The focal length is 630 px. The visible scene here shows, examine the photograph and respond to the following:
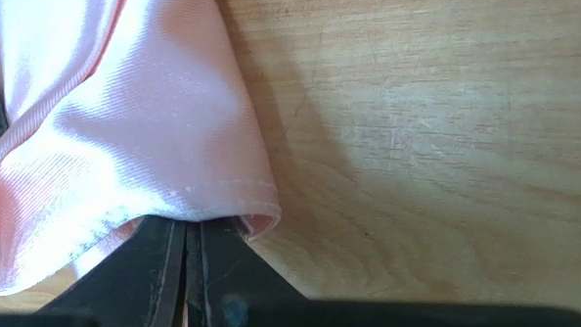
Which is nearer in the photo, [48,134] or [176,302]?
[176,302]

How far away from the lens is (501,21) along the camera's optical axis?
118 mm

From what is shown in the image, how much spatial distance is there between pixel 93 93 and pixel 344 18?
0.06 metres

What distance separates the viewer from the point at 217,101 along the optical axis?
0.426 ft

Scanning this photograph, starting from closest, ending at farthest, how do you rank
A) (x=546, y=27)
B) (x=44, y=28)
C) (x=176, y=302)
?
(x=176, y=302), (x=546, y=27), (x=44, y=28)

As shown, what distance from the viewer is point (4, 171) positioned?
138 mm

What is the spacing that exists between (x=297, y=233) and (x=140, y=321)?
0.07 m

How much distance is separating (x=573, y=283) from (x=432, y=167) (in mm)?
30

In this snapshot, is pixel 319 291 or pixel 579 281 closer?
pixel 579 281

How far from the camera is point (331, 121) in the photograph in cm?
13.7

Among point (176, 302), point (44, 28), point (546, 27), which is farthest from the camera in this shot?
point (44, 28)

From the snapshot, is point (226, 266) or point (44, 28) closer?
point (226, 266)

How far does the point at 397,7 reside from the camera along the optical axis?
127 millimetres

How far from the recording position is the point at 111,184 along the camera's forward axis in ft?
0.40

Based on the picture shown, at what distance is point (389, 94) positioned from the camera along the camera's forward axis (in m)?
0.13

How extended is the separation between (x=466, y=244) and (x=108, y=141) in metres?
0.07

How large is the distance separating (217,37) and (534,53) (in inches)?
2.47

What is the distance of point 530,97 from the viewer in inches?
4.63

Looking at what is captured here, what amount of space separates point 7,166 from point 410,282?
0.300 feet

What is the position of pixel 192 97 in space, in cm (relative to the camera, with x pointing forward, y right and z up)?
(12.9, -2.1, 1.4)

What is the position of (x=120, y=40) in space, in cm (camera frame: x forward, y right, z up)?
(13.2, -3.7, 2.7)

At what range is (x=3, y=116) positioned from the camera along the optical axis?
0.454 ft

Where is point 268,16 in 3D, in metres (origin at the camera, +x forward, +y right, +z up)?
(0.142, -0.005, 0.033)
